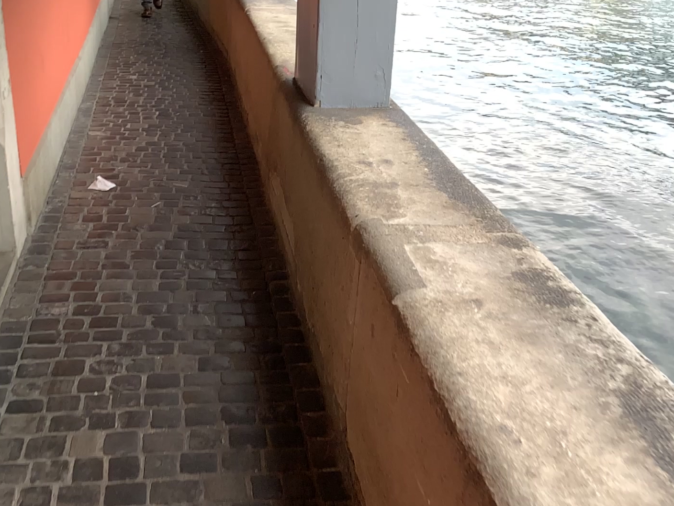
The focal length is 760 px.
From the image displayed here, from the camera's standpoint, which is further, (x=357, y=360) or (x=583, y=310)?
(x=357, y=360)

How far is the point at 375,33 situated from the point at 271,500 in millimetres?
1732

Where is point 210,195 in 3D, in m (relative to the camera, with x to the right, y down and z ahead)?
(-0.62, -0.28, 3.71)

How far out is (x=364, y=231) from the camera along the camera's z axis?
191 cm

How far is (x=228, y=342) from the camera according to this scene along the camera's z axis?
8.27ft

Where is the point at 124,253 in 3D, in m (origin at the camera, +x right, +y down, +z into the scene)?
(-0.87, 0.00, 3.07)

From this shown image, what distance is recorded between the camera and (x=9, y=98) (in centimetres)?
273

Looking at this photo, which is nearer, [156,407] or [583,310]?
[583,310]

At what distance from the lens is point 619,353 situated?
1490 mm

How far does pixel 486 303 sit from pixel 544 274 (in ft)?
0.82

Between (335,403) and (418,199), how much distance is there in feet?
2.04

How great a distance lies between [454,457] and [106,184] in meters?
2.89

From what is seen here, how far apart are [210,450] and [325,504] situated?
13.7 inches

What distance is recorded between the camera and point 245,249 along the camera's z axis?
320 cm

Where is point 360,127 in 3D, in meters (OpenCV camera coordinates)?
(0.08, -0.43, 2.64)

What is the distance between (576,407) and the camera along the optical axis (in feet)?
4.25

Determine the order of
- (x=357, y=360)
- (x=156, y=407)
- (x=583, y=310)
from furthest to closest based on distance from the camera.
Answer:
(x=156, y=407) > (x=357, y=360) > (x=583, y=310)

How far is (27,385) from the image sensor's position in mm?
2202

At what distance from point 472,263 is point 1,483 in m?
1.26

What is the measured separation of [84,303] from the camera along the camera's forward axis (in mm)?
2669

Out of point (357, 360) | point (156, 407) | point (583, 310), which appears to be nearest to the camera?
point (583, 310)

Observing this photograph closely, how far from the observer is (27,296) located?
2.69 m

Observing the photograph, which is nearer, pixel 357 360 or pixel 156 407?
pixel 357 360
